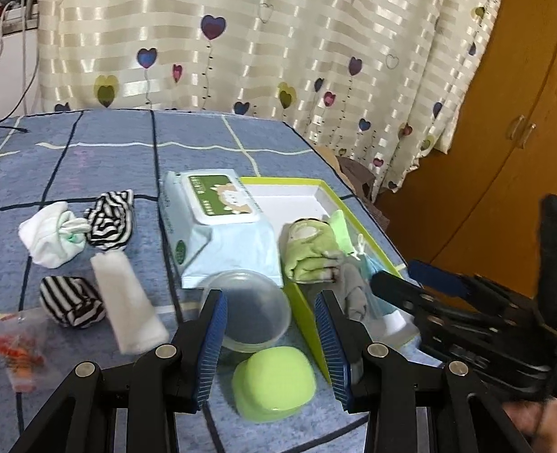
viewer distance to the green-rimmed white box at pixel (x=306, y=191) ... 17.7 inches
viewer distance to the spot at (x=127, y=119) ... 18.4 inches
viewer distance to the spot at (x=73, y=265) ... 8.9 inches
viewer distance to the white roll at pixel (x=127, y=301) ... 8.0 inches
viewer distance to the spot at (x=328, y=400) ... 8.6 inches
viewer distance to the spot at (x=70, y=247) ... 8.9 inches
